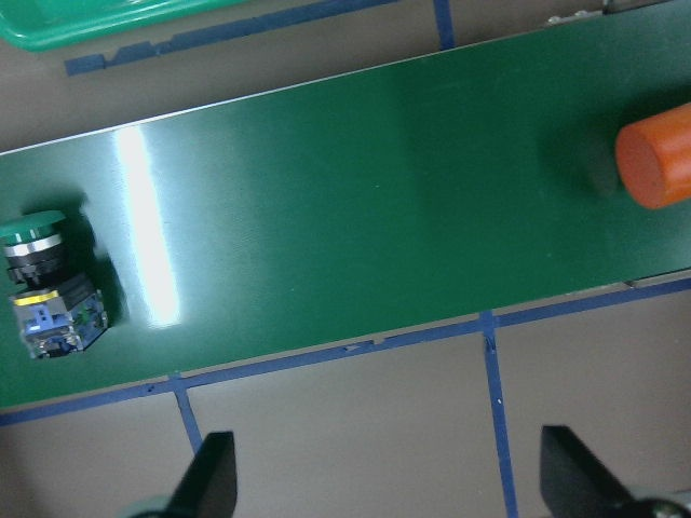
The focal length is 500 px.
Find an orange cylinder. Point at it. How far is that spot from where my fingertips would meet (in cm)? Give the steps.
Where the fingertips would meet: at (384, 439), depth ≈ 16.0 cm
Orange cylinder: at (653, 146), depth ≈ 24.8 cm
Ahead = object depth − fingertip depth = 24.8 − 16.0 = 8.8 cm
Right of the fingertips ≈ 14.0 cm
Down from the fingertips ≈ -11.4 cm
Distance = √(ahead² + right² + down²) = √(8.8² + 14.0² + (-11.4)²) = 20.1 cm
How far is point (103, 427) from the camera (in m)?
0.402
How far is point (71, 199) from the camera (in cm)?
28.3
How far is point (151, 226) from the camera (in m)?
0.287
